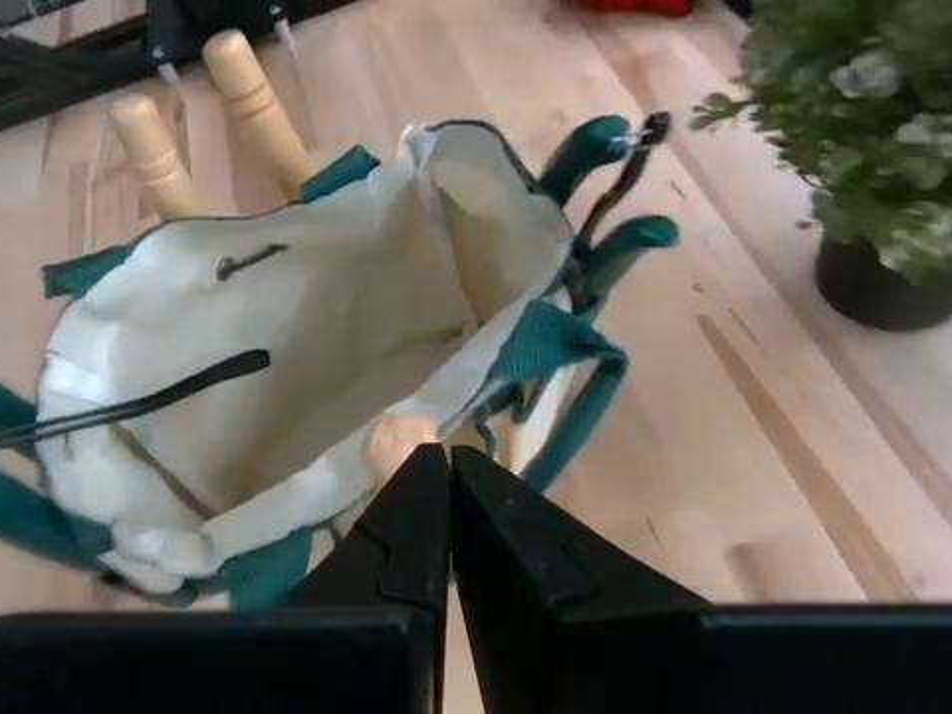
Any idea how wide the wooden handle seen at (141,131) is?
Answer:
17 mm
Can u tell how long the wooden handle seen at (141,131) is
Answer:
45 mm
What's the camera's distance to the wooden handle seen at (141,131)?
Answer:
217 mm
